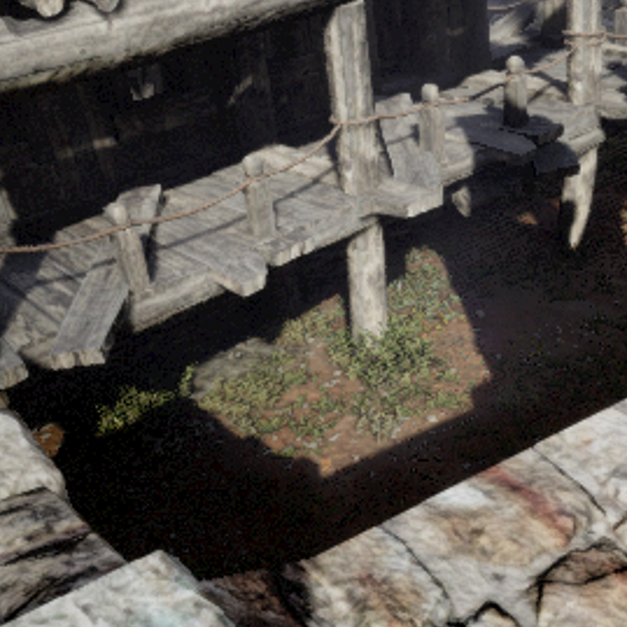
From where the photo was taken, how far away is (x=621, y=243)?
11.9m

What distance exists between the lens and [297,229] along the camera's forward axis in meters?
8.06

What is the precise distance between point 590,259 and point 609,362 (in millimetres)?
2977

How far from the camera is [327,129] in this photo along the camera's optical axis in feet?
37.2

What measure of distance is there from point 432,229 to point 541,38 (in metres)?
3.70

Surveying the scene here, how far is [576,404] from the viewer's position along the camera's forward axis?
831 cm

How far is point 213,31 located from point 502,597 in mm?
6101

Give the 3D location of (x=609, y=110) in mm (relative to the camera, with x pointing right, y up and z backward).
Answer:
(3752, 2445, -11094)

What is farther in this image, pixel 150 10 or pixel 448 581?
pixel 150 10

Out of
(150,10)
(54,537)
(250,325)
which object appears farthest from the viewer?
(250,325)

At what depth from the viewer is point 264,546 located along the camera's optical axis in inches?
265

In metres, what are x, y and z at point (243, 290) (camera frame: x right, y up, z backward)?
(-0.67, 0.16, -7.05)

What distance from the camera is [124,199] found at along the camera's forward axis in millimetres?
8700

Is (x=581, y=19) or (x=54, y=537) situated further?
(x=581, y=19)

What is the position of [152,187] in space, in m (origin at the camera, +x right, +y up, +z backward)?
(-1.88, 1.36, -8.90)

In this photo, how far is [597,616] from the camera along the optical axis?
2.26 metres

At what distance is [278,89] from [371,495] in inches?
226

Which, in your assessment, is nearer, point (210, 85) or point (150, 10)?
point (150, 10)

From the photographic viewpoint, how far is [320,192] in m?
8.92

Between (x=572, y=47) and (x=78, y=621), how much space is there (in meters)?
11.5

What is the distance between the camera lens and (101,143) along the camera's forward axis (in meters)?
8.94

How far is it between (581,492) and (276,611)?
1.19m

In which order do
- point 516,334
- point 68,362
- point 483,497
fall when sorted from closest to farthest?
1. point 483,497
2. point 68,362
3. point 516,334
